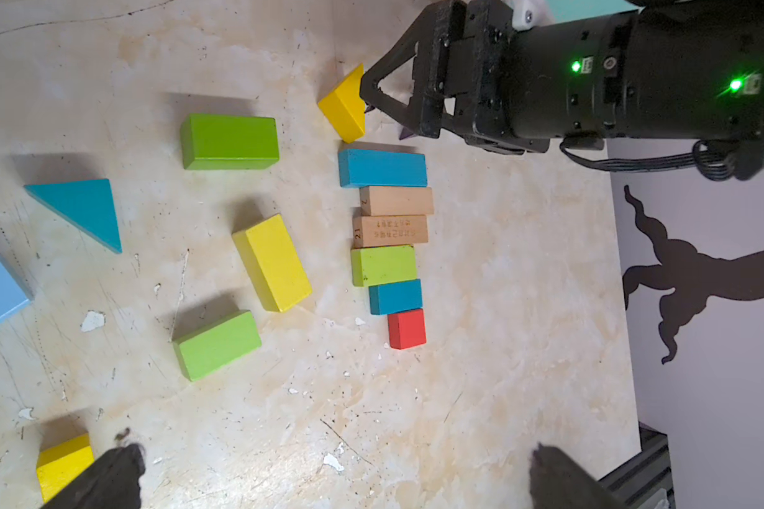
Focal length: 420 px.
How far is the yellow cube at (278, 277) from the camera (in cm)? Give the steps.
True size ≈ 5.8 cm
Edges: (256, 225), (291, 306)
Size in the image = √((291 - 256)² + (306 - 225)²) = 88 px
Depth = focal length × true size / size in the image = 420 × 5.8 / 88 = 27.7 cm
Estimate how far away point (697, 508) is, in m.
0.604
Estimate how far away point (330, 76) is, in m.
0.362
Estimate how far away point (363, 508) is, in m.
0.342
